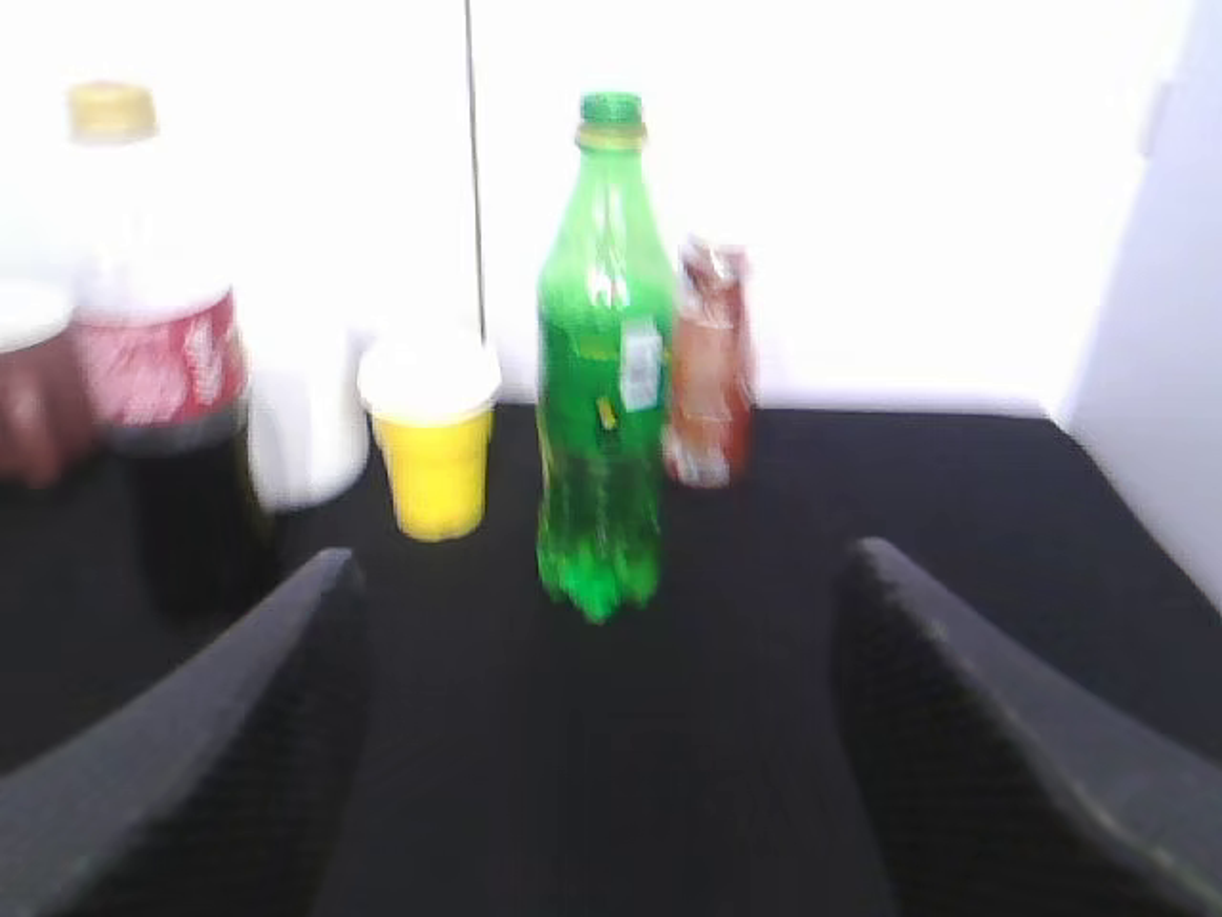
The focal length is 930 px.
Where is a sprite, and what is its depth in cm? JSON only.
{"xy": [602, 383], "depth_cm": 37.1}
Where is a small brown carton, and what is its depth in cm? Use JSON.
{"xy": [707, 394], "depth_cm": 48.5}
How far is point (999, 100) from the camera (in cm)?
55.0
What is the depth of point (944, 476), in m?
0.504
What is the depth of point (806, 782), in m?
0.336
